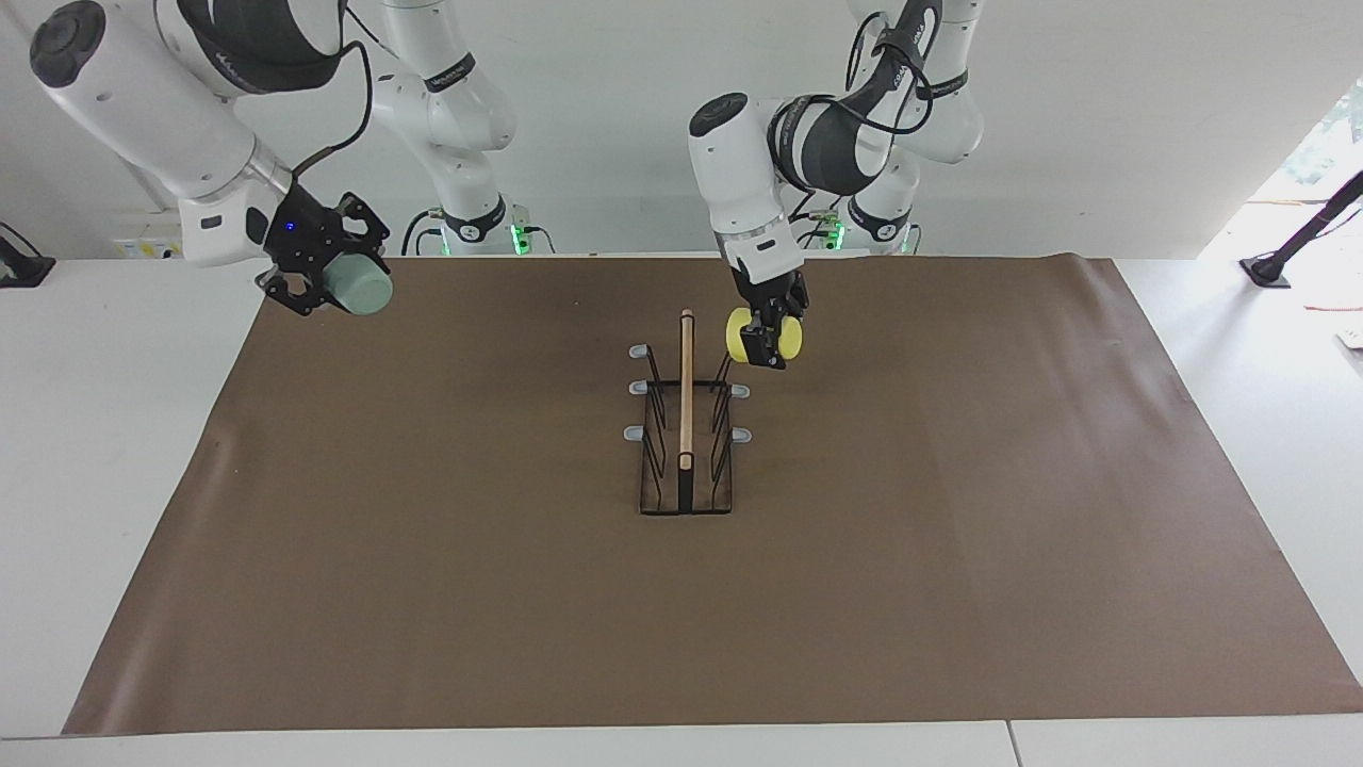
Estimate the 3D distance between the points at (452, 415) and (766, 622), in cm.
56.8
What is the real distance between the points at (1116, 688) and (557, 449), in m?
0.806
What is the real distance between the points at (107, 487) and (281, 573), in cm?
31.8
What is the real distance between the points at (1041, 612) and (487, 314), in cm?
96.9
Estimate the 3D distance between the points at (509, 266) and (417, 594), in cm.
61.4
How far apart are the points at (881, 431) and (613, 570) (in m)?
0.465
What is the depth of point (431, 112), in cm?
107.9
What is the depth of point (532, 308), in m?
1.168
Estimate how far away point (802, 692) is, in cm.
80.6
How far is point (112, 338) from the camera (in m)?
1.102
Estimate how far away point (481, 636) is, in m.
0.841
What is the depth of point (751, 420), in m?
1.040
